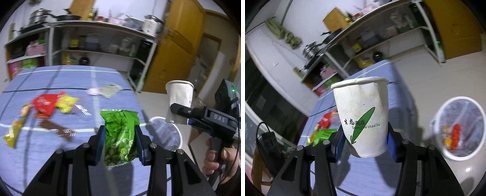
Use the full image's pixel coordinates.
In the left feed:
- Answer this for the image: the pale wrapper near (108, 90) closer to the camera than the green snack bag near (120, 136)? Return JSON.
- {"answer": false}
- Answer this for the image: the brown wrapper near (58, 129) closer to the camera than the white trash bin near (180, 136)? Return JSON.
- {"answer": true}
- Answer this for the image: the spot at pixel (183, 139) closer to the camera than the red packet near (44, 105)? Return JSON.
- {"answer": false}
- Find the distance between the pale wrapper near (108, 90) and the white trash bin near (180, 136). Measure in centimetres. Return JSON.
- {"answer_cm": 48.5}
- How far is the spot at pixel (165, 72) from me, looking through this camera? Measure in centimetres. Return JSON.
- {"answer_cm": 112.1}
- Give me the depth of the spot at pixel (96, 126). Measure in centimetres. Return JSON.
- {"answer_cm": 19.9}
